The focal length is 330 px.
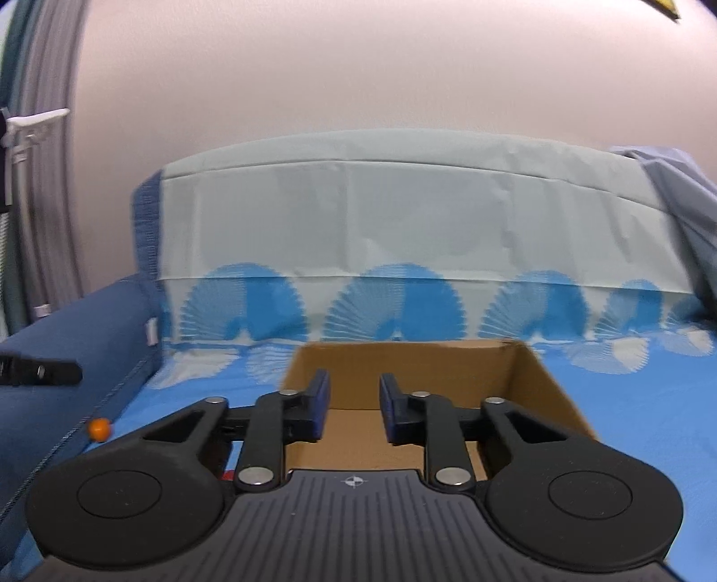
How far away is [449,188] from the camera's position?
597mm

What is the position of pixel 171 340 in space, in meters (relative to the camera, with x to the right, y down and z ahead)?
(-0.392, 0.084, 0.635)

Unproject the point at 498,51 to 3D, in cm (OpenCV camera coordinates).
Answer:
(37.4, -64.9, 62.8)

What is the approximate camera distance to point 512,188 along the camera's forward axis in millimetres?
591

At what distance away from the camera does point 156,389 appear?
0.53 m

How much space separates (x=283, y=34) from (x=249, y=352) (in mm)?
786

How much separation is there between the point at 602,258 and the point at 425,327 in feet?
1.45

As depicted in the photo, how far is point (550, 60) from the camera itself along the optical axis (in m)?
0.62

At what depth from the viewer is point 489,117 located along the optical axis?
2.245 feet

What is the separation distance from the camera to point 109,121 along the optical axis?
0.70 metres

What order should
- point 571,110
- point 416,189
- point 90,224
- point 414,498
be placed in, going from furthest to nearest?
point 90,224 > point 571,110 > point 416,189 > point 414,498

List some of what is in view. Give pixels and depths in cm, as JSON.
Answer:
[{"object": "orange fruit", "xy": [99, 429], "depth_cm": 37.6}]

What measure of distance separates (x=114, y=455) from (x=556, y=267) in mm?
730

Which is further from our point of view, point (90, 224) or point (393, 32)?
point (90, 224)

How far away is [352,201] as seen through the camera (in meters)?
0.60

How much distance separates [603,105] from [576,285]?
58.5 centimetres

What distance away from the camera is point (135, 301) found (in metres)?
0.57

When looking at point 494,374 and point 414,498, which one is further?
point 494,374
